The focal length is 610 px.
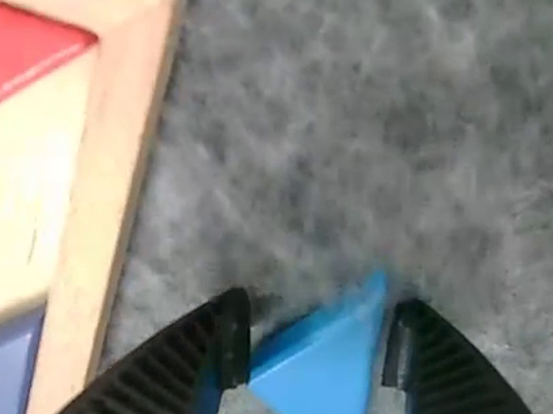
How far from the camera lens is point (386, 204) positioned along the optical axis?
110 millimetres

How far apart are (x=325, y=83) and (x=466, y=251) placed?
4.1cm

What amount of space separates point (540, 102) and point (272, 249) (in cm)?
5.3

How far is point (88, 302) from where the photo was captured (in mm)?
112

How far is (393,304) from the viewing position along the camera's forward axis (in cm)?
11.8

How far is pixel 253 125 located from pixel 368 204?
2.5cm

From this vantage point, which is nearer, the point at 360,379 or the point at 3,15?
the point at 3,15

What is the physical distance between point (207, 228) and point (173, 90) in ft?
0.09

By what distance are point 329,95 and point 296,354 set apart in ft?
0.16

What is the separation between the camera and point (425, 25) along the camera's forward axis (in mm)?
98

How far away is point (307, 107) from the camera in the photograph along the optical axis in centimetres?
10.4

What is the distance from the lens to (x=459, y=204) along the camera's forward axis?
10.9 cm

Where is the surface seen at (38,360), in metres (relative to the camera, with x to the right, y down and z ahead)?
(-0.045, 0.029, 0.118)

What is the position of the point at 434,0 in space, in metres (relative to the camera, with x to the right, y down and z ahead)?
(0.025, -0.032, 0.096)

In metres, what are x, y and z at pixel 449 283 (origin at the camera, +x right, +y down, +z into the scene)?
(0.033, 0.014, 0.115)

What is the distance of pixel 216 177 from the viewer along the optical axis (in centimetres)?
11.0

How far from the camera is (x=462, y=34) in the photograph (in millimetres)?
98

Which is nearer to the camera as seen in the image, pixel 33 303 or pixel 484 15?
pixel 484 15

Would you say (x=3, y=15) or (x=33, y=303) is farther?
(x=33, y=303)

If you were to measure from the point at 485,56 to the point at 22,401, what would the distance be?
0.352 ft

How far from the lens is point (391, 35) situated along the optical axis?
0.323 ft
